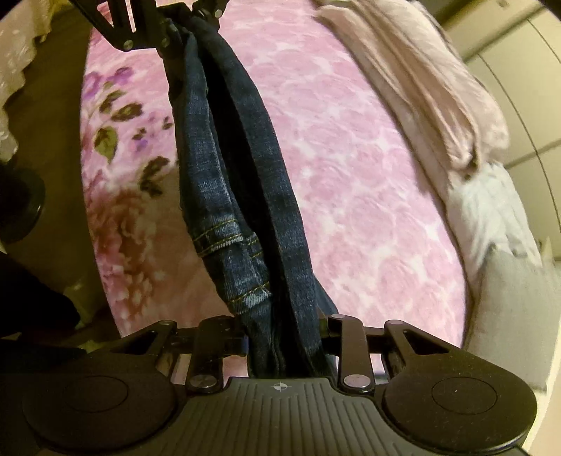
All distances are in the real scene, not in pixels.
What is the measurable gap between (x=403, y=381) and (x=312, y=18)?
928 millimetres

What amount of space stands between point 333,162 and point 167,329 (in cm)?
47.8

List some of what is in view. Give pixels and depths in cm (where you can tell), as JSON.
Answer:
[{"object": "white cloth", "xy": [491, 207], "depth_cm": 57.4}, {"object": "rolled pale pink blanket", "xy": [420, 80], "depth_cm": 53.6}, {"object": "jeans", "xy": [241, 181]}]

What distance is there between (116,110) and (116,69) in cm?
12.7

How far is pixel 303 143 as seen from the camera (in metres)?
0.491

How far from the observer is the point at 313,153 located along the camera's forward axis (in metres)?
0.491

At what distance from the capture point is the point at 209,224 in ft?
0.282

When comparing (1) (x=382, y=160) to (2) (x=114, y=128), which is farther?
(1) (x=382, y=160)

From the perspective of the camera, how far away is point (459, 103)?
1.557ft

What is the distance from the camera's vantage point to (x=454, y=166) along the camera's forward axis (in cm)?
56.2

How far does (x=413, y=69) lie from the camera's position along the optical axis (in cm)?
53.4

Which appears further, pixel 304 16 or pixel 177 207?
pixel 304 16

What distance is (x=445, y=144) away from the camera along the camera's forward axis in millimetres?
557

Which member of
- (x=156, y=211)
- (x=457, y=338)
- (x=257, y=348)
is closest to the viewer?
(x=257, y=348)

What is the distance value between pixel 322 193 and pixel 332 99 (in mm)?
257

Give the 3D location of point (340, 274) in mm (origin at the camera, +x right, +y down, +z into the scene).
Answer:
(105, 60, 420)

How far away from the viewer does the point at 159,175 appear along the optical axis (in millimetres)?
375

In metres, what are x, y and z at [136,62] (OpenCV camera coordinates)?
(-0.307, -0.384, 0.413)
